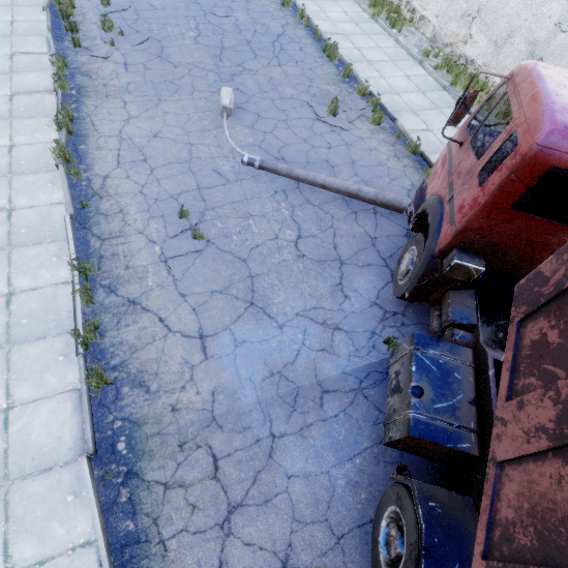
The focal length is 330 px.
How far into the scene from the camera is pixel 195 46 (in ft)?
36.2

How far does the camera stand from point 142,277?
602 cm

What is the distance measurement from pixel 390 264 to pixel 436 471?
12.9 ft

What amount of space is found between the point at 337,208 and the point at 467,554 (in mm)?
6470

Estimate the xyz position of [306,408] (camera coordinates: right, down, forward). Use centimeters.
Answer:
(35, 200, 521)

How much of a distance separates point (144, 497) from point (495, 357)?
4.92m

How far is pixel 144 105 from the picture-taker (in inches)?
350

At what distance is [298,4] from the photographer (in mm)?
13858

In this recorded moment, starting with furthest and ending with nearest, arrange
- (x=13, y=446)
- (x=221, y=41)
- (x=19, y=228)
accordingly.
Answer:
(x=221, y=41), (x=19, y=228), (x=13, y=446)

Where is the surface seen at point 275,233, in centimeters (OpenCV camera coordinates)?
(-19, -106, 716)

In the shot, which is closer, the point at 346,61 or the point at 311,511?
the point at 311,511

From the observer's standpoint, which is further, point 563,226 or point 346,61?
point 346,61

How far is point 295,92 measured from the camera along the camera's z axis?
10422 millimetres

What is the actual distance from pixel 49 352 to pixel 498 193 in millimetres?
6635

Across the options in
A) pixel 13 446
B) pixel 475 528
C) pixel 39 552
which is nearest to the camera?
pixel 475 528

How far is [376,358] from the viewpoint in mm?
5901

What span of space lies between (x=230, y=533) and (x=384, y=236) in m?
6.30

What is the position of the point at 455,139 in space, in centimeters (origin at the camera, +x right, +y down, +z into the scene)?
(281, -236, 570)

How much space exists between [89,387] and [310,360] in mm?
3414

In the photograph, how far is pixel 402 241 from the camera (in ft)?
25.1

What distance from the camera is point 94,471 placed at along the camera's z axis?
4.25m

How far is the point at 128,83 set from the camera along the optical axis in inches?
367

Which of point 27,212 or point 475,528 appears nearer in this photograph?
point 475,528
